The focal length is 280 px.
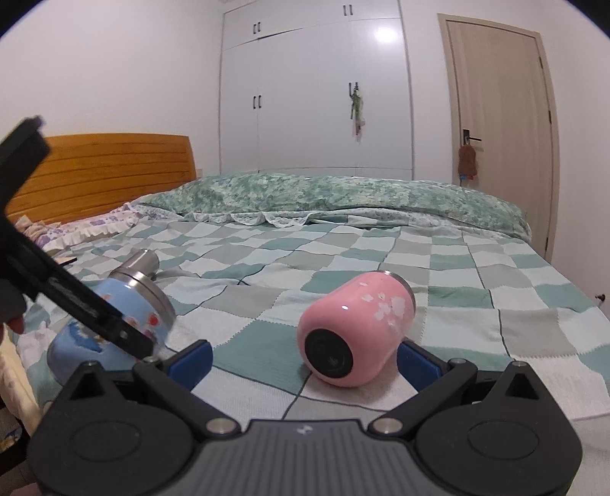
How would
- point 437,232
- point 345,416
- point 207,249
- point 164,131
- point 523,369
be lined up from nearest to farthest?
1. point 523,369
2. point 345,416
3. point 207,249
4. point 437,232
5. point 164,131

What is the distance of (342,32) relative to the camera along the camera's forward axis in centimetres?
167.4

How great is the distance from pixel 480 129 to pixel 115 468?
90.68 inches

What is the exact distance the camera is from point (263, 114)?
2.165 metres

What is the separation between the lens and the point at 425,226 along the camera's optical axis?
0.835 meters

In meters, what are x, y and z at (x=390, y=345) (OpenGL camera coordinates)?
(0.066, -0.056, -0.216)

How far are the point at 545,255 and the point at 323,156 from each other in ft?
6.443

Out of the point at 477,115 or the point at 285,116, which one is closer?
the point at 477,115

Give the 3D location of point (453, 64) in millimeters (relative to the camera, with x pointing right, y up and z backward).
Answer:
(1091, 1579, -1479)

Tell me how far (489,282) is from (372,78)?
80.04 inches

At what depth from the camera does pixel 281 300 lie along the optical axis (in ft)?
1.298

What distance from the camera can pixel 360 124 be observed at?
1.916 metres

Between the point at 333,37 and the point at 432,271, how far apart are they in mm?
2287

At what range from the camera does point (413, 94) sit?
5.541 feet

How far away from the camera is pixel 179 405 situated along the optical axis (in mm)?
63

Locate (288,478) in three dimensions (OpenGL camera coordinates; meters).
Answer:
(-0.004, -0.038, -0.043)

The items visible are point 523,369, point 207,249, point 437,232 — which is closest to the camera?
point 523,369

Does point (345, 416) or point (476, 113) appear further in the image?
point (476, 113)

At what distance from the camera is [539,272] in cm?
42.0

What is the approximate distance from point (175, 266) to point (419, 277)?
485 mm

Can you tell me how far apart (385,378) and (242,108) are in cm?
263.6

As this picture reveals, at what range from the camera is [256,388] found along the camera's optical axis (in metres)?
0.229

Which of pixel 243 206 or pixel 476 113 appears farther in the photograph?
pixel 476 113
